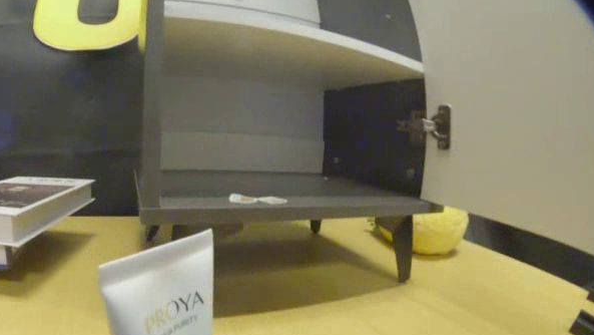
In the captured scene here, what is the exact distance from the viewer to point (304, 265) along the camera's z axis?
0.50 metres

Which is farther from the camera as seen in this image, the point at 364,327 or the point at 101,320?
the point at 364,327

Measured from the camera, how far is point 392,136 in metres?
0.51

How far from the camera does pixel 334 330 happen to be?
31.8 centimetres

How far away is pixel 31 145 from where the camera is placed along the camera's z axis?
0.54 metres

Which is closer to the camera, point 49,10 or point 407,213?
point 407,213

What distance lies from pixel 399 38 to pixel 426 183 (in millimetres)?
262

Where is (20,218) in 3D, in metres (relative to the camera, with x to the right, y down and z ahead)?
(-0.285, 0.056, 0.239)

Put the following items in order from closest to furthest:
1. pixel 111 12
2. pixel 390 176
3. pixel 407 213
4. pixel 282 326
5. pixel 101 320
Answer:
1. pixel 101 320
2. pixel 282 326
3. pixel 407 213
4. pixel 390 176
5. pixel 111 12

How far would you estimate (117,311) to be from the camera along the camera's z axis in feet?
0.23

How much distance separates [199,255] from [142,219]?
16.8 cm

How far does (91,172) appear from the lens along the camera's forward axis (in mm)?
620

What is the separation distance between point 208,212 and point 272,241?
354 mm

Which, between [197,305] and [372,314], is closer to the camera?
[197,305]

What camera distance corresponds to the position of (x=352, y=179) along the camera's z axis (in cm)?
59.9

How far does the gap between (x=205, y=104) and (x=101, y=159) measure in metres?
0.31

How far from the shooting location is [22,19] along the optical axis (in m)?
0.51

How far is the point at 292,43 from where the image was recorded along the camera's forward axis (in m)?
0.36

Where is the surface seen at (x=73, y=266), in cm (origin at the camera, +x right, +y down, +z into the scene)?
(-31.2, 16.2, 35.5)

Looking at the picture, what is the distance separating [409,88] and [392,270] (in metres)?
0.33

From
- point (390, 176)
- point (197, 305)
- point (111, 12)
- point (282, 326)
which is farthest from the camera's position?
point (111, 12)

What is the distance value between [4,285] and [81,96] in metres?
0.52

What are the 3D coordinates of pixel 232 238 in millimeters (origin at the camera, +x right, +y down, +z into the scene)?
(-117, 150, 578)
